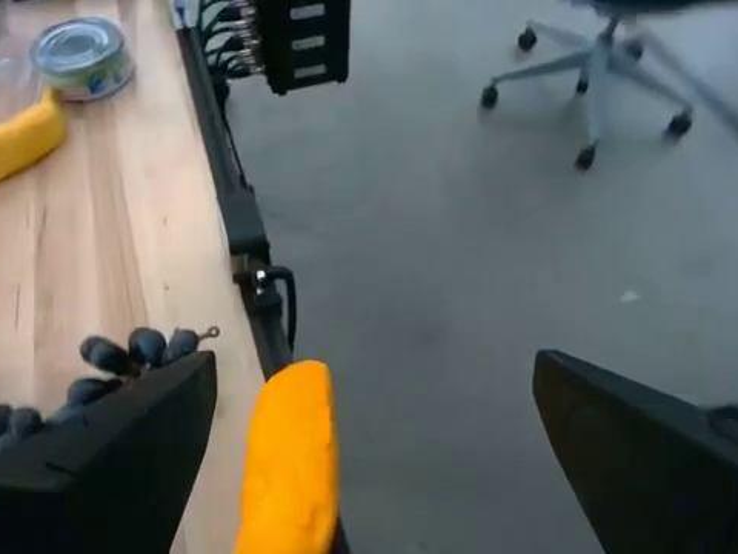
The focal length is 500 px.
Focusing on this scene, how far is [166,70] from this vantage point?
1.545 ft

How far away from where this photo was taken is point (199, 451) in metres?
0.09

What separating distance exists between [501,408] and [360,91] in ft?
3.79

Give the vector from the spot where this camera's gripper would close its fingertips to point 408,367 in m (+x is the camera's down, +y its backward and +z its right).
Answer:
(0.194, -1.085, 0.089)

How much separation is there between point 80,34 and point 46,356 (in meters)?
0.31

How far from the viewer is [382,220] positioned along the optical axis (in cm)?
143.0

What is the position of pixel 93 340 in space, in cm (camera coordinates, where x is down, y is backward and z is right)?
(3.7, -27.6, -16.0)

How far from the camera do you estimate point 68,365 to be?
30.6cm

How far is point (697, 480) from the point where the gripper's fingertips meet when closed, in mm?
59

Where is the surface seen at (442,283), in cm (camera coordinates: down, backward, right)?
(1.9, -132.9, 18.9)

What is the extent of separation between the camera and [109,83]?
441 millimetres

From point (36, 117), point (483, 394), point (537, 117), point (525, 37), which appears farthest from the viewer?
point (525, 37)

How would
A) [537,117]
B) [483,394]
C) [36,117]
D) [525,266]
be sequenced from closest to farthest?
[36,117], [483,394], [525,266], [537,117]

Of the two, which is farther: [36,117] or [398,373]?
[398,373]

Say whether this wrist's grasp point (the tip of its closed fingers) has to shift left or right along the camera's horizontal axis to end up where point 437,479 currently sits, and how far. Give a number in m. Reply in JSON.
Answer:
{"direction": "right", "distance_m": 0.141}

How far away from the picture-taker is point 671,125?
1.71 m

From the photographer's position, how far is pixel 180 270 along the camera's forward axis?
0.35 m

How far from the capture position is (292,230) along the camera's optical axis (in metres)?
1.39

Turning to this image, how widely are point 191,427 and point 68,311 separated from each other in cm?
29.3

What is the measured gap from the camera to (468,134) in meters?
1.65

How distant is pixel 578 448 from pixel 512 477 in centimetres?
109.1

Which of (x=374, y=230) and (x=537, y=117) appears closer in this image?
(x=374, y=230)

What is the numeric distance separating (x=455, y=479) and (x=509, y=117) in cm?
119.2

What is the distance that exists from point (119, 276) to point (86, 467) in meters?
0.32

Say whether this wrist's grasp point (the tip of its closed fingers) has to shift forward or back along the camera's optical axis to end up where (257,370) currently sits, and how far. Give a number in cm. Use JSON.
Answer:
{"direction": "forward", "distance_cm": 20.3}

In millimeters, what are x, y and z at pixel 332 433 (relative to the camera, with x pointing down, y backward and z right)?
(81, -258, -19)

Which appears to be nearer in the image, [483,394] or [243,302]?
[243,302]
